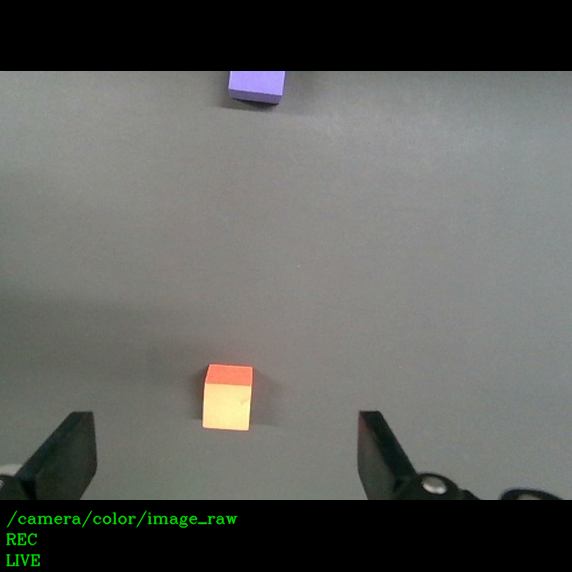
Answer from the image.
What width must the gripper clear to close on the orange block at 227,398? 6.2 cm
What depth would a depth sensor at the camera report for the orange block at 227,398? 57.3 cm
